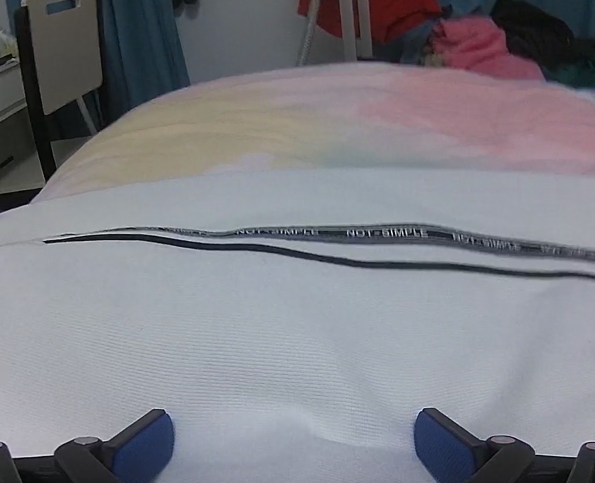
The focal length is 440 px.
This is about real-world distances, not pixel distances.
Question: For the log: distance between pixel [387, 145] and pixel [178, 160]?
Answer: About 192mm

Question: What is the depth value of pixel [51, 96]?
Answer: About 1092mm

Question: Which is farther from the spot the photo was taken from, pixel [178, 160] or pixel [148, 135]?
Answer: Pixel [148, 135]

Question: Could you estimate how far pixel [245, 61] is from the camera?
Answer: About 1717mm

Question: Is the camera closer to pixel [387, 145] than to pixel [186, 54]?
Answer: Yes

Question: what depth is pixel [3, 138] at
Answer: About 1530mm

